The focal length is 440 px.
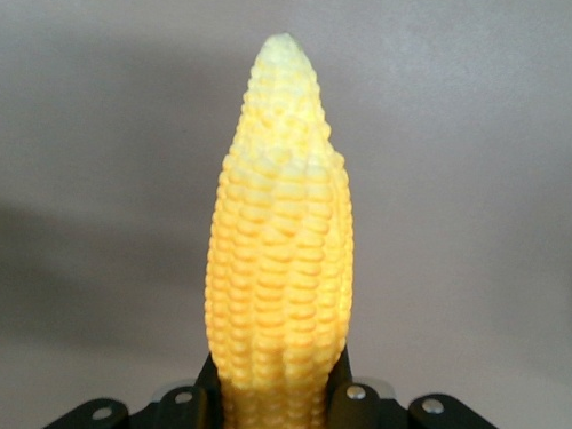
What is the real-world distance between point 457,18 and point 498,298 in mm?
239

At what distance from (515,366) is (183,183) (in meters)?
0.35

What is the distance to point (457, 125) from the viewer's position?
0.34 meters

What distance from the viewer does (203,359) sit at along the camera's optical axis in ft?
1.39

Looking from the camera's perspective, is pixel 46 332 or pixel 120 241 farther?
pixel 46 332

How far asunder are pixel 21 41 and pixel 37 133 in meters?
0.07

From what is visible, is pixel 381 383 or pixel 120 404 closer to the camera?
pixel 120 404

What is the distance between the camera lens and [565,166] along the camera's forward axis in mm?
342

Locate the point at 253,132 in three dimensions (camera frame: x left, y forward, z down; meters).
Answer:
(0.009, 0.122, -0.023)

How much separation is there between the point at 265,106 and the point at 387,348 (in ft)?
1.12

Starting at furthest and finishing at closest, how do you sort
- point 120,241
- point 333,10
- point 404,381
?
point 404,381, point 120,241, point 333,10

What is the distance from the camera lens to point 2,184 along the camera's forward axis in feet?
1.24

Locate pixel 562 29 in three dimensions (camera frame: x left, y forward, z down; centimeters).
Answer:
(-20.5, 30.8, -13.7)

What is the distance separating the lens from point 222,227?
12.6 centimetres

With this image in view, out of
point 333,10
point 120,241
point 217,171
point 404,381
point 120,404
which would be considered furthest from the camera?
point 404,381

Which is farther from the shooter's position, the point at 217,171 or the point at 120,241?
the point at 120,241

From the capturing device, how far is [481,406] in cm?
42.6

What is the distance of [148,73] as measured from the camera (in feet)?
1.11

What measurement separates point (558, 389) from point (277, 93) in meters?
0.44

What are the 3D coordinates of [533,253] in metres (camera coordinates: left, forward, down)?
(-0.213, 0.369, 0.034)

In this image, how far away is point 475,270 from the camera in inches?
14.88

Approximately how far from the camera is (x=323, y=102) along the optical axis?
1.111 feet

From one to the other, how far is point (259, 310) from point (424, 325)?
317mm
